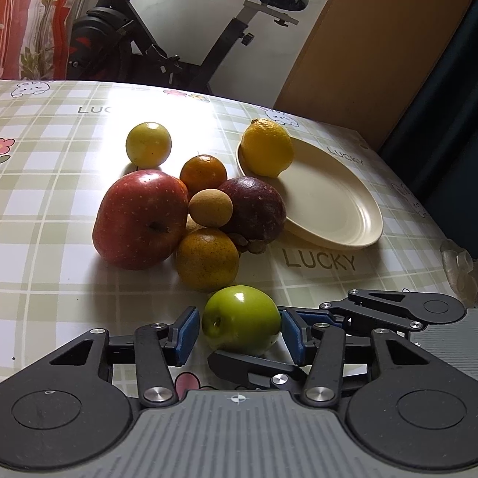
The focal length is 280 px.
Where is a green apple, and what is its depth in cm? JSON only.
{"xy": [240, 319], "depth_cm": 13.4}
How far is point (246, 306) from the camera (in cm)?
13.7
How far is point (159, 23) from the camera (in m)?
0.947
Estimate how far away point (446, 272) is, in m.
0.343
